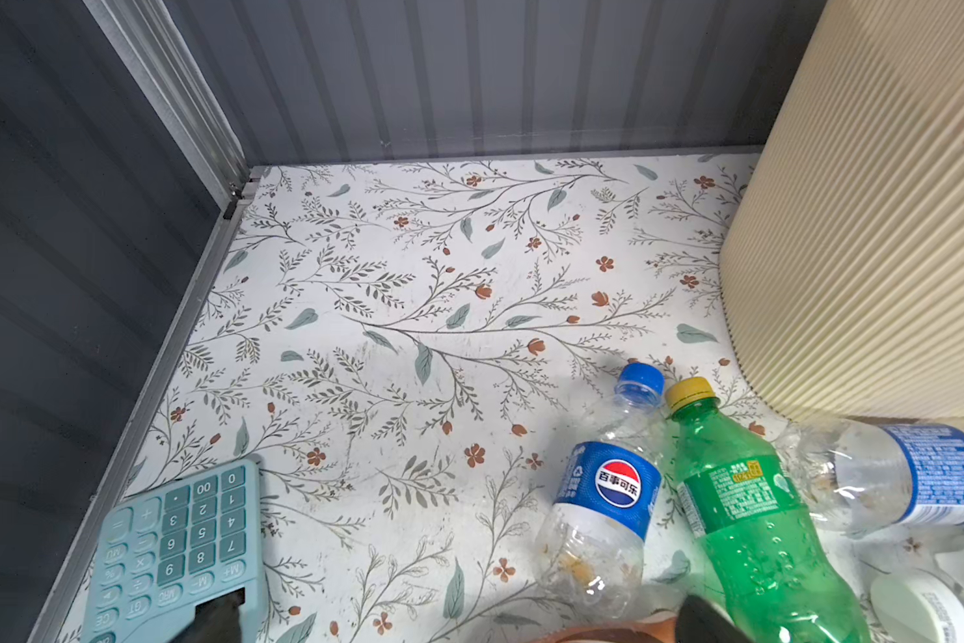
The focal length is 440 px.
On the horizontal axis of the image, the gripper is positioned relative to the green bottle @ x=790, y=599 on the left.
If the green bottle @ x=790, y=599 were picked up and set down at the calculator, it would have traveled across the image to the left.
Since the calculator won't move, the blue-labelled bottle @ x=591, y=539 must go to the left in the image to meet it.
